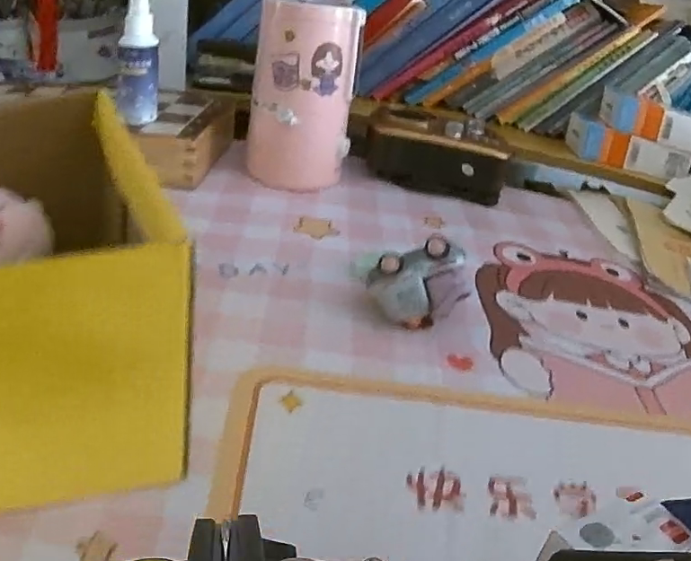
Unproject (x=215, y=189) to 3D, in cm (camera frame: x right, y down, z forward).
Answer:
(-10.7, -7.7, 55.1)

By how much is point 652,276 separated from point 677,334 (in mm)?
82

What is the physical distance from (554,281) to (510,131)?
0.895 feet

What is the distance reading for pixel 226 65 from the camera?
26.46 inches

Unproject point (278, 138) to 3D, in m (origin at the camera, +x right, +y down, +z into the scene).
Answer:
(-0.053, -0.118, 0.549)

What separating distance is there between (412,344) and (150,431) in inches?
7.42

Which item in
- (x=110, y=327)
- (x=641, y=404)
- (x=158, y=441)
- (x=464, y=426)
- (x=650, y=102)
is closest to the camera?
(x=110, y=327)

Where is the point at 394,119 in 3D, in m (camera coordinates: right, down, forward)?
(0.048, -0.148, 0.607)

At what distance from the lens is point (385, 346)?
15.34 inches

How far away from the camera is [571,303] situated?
0.48 m

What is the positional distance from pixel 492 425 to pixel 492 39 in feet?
1.62

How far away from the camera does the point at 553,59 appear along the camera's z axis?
705mm

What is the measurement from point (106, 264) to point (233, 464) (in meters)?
0.13

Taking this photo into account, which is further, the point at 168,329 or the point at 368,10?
the point at 368,10

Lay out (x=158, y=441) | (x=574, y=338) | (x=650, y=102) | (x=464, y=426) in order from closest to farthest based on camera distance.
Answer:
1. (x=158, y=441)
2. (x=464, y=426)
3. (x=574, y=338)
4. (x=650, y=102)

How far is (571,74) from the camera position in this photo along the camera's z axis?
2.304ft

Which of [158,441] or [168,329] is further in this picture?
[158,441]

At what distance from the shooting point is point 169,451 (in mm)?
261

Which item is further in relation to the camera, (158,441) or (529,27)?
(529,27)

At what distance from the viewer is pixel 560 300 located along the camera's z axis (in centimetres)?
48.3

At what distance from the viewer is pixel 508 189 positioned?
67.0cm

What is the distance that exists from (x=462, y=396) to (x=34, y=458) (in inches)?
8.86

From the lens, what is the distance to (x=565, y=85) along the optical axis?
711 millimetres
